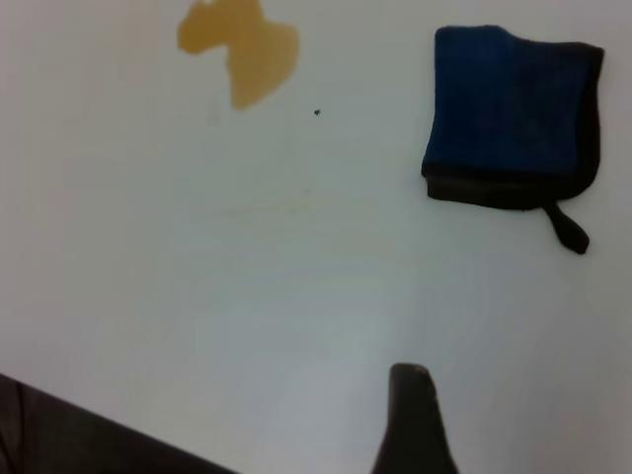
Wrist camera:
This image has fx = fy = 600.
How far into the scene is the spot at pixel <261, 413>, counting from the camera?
379 mm
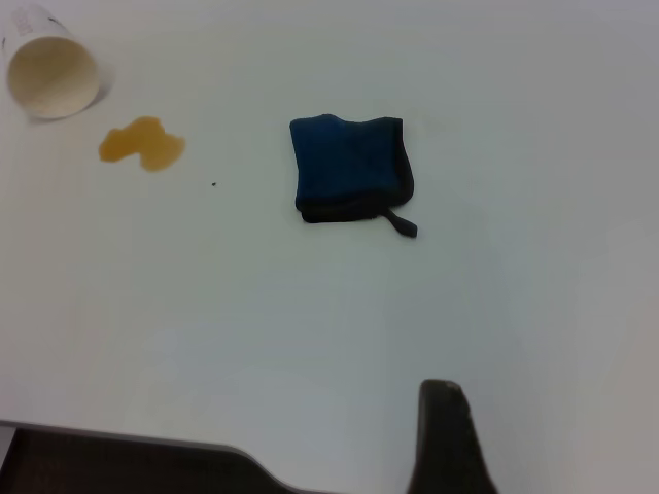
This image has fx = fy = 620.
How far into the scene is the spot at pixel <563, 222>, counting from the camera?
552 mm
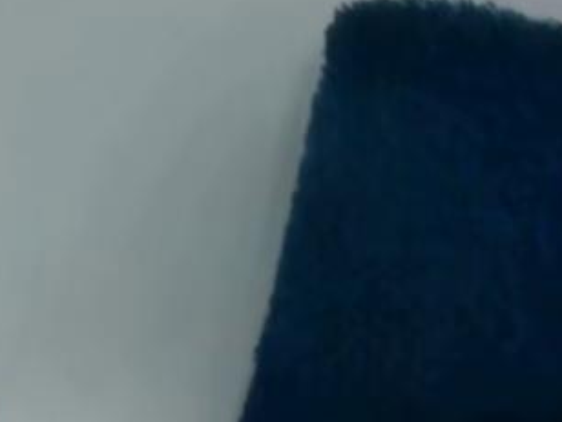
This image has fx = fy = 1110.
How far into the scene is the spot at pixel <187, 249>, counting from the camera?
155 mm
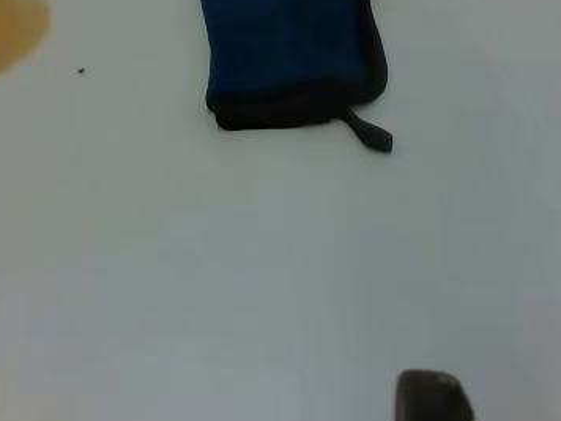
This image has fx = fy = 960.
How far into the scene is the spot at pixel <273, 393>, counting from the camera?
485 mm
